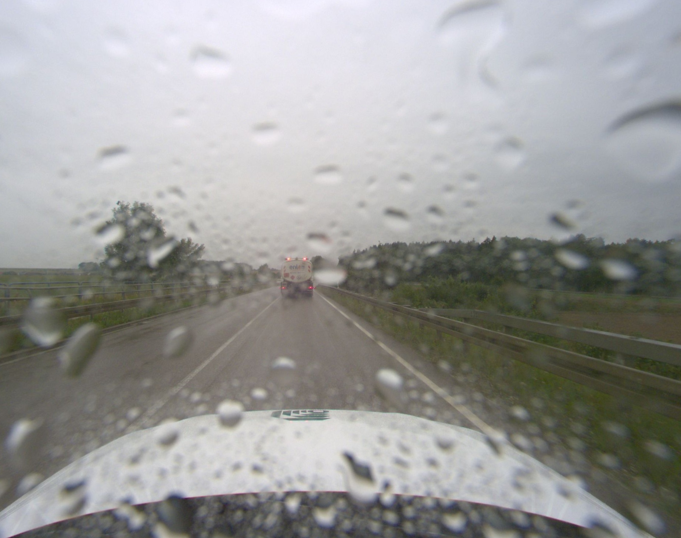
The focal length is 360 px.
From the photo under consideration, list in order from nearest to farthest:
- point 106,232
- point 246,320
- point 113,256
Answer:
point 246,320
point 113,256
point 106,232

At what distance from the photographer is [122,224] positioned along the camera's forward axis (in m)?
24.5

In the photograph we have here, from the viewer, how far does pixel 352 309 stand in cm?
1644

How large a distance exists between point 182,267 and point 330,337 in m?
31.6

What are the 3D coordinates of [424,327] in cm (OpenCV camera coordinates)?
(215, 152, 975)

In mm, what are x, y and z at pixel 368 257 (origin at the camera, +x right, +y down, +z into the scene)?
(2396, -1002, 33244)

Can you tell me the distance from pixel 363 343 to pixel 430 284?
622 inches

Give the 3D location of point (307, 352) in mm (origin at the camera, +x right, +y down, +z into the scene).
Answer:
(-683, 1658, 7059)

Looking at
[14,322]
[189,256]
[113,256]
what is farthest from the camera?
[189,256]

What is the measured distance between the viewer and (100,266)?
2499 centimetres

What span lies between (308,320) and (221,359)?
775 inches

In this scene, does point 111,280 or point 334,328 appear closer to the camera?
point 334,328

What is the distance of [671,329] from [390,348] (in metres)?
95.6

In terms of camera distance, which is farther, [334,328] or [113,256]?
[113,256]

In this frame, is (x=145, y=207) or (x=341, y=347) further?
(x=145, y=207)

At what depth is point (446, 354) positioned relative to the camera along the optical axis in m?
7.11

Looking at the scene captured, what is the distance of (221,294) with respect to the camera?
27766mm

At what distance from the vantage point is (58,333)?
777 cm

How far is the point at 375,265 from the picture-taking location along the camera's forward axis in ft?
112

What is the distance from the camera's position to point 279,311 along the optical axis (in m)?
25.9

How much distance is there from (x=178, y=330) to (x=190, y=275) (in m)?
29.7

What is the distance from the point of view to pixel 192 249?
1445 inches

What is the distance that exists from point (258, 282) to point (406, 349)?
1974 centimetres
